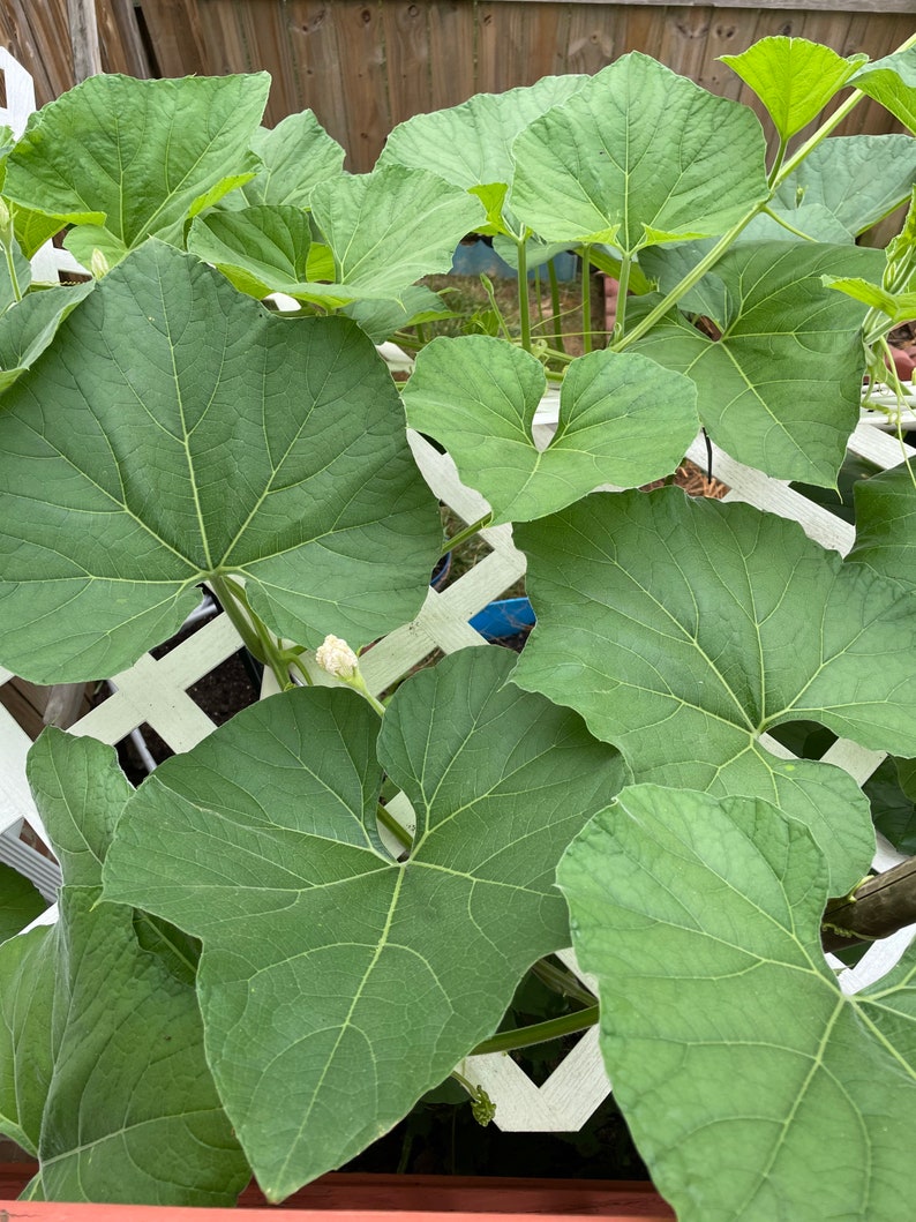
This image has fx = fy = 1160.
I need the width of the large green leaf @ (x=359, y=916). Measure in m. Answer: approx. 0.26 metres
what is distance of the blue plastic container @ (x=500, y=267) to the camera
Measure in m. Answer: approx. 2.27 metres
